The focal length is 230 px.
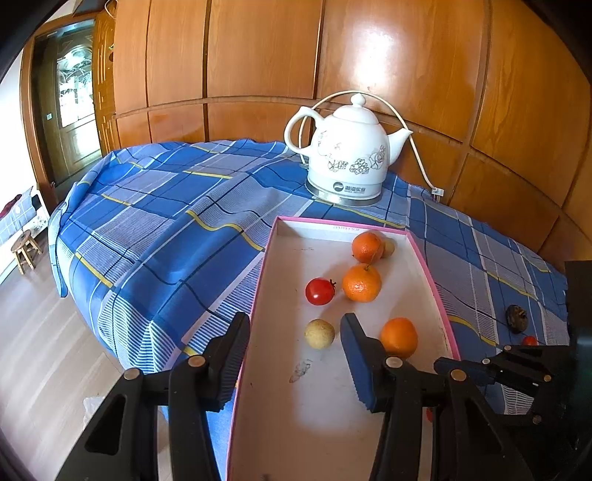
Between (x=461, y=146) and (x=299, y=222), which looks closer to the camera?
(x=299, y=222)

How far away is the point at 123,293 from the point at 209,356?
197 mm

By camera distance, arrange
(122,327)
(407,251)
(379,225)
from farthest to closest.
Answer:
(379,225) → (407,251) → (122,327)

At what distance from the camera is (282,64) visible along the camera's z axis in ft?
1.40

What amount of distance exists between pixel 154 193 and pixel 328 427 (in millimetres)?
487

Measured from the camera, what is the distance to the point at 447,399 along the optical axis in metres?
0.05

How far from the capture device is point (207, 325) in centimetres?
20.1

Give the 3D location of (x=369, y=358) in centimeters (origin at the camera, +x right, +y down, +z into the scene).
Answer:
(2.9, 3.9, 7.8)

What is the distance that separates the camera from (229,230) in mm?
282

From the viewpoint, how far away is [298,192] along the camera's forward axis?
0.40m

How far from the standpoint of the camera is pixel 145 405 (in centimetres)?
5.3

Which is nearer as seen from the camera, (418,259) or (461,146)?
(418,259)

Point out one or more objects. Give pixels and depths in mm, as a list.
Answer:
- blue checked cloth [166, 229]: 276 mm
- white flowered electric kettle [347, 155]: 332 mm

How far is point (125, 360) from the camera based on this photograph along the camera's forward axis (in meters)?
0.17

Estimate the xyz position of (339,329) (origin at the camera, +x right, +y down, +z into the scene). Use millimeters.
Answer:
(43, 68, 207)

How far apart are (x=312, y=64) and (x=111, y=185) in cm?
60.0

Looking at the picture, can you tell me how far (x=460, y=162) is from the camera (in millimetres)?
401

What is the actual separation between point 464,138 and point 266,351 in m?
0.58
